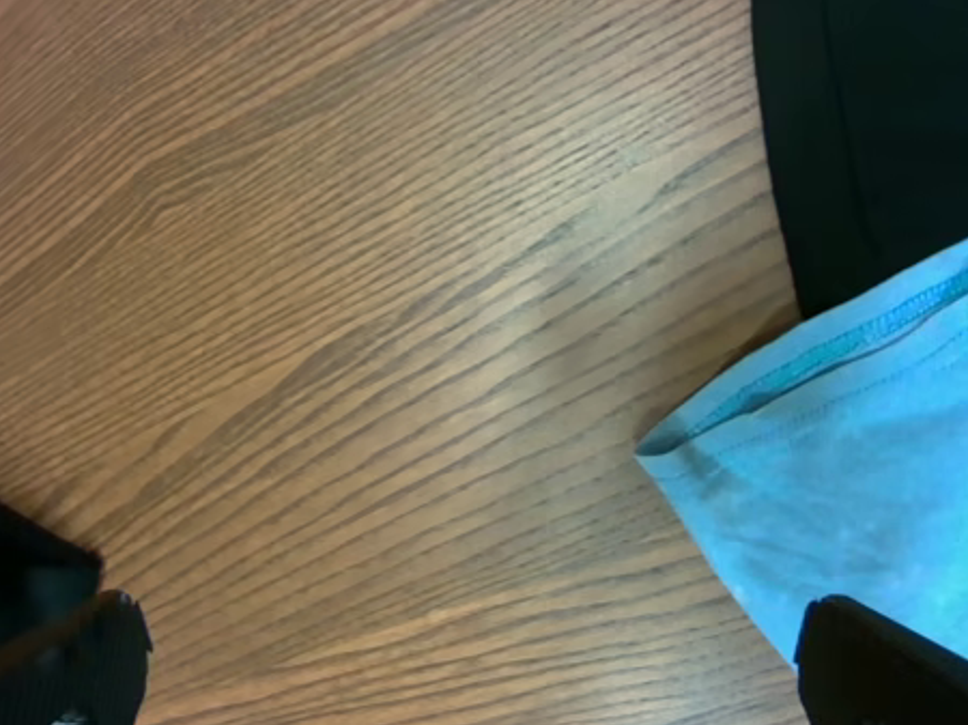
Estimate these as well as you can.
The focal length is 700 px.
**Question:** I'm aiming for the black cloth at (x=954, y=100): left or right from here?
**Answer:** right

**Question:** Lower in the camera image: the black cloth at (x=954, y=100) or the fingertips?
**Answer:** the fingertips

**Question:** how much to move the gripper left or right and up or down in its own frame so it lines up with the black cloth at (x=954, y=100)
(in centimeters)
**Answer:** right by 14.4 cm, up by 6.0 cm

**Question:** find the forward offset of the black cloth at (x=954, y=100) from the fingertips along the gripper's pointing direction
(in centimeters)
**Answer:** approximately 15.3 cm

